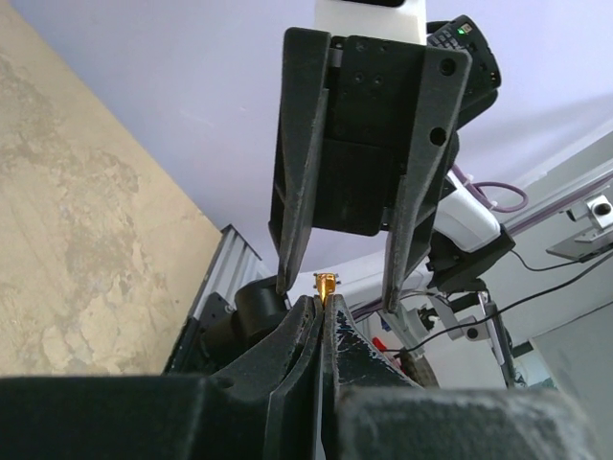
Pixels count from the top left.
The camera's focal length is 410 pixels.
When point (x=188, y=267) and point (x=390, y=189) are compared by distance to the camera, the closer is point (x=390, y=189).
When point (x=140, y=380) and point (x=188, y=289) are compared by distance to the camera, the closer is point (x=140, y=380).
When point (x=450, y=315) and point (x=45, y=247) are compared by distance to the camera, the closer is point (x=45, y=247).
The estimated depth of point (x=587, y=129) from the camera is 80.6 cm.
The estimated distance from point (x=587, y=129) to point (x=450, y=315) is 48.4 cm.
